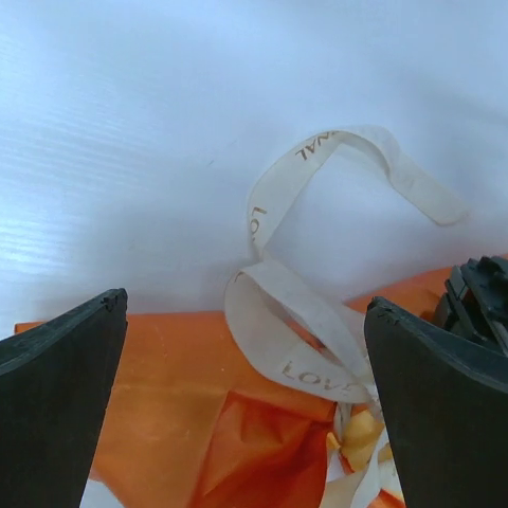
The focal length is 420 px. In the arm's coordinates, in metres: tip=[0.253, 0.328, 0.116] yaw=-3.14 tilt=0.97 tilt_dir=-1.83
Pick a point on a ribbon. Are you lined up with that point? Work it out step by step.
Ribbon: at (304, 370)
Where the gripper would land, going straight down: (184, 291)
Offset right in the image ≈ 0.048 m
Offset up in the image ≈ -0.037 m
Image right, in the arm's axes = (cos(yaw), sin(yaw)) = (cos(-3.14), sin(-3.14)) = (-1.000, -0.002)
Image up, in the arm's axes = (-sin(yaw), cos(yaw)) = (0.002, -1.000)
Move = offset right · image right + offset up · image up = 0.048 · (-1.000, -0.002) + (-0.037) · (0.002, -1.000) = (-0.048, 0.037) m
New position = tip + move = (0.253, 0.328) + (-0.048, 0.037) = (0.205, 0.365) m
Distance to move = √((-0.048)² + 0.037²) = 0.061 m
Lined up (within 0.02 m)? 0.061 ≥ 0.02, so no
